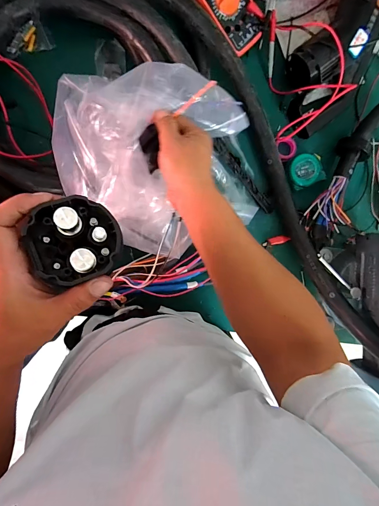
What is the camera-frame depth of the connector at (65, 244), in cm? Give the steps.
Edges: (27, 262), (119, 226)
Actual span parallel to the image plane ≈ 8.0 cm
Apparent span = √((119 - 27)² + (262 - 226)²) = 99 px
Focal length ≈ 290 px
Distance from the camera = focal length × actual span / apparent span = 290 × 8.0 / 99 = 23.4 cm
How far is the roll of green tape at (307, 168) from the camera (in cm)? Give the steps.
Edges: (305, 153), (305, 187)
Actual span parallel to the image plane ≈ 6.4 cm
Apparent span = 187 - 153 = 34 px
Distance from the camera = focal length × actual span / apparent span = 290 × 6.4 / 34 = 54.6 cm
